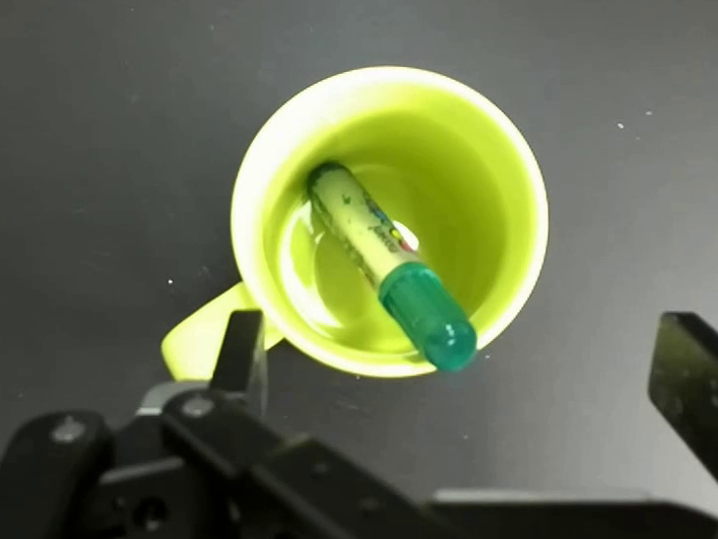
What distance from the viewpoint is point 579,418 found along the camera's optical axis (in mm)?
289

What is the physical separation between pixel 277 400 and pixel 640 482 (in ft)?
0.474

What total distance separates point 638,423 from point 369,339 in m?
0.112

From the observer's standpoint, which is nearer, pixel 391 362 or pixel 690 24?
pixel 391 362

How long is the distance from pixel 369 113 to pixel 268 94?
0.090 meters

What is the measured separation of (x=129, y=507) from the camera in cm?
11.1

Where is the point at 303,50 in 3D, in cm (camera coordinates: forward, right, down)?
(29.9, -2.3, -9.2)

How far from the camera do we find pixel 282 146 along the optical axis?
0.696 feet

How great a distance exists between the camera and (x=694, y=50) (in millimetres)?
307

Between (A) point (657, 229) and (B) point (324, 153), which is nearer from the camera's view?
(B) point (324, 153)

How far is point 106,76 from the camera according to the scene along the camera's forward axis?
11.60 inches

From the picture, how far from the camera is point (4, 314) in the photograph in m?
0.282

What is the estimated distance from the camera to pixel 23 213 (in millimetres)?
287

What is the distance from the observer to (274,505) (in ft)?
0.291

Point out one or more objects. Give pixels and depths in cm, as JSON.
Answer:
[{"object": "green marker", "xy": [383, 254], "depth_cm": 21.3}]

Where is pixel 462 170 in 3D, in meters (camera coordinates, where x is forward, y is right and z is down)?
(0.235, 0.033, -0.032)

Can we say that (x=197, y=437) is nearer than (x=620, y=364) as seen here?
Yes

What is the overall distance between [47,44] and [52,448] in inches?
9.58
